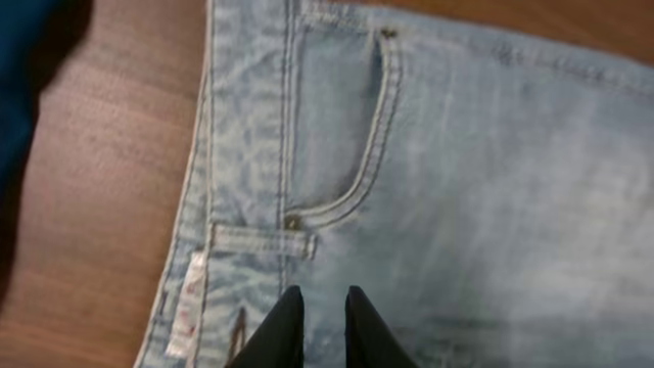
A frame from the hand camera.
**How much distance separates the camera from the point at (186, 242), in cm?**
16.9 cm

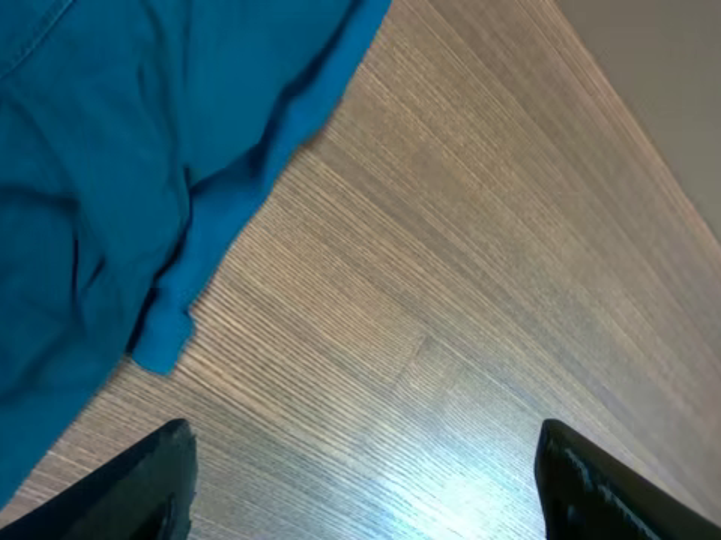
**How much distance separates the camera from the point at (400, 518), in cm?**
29.3 cm

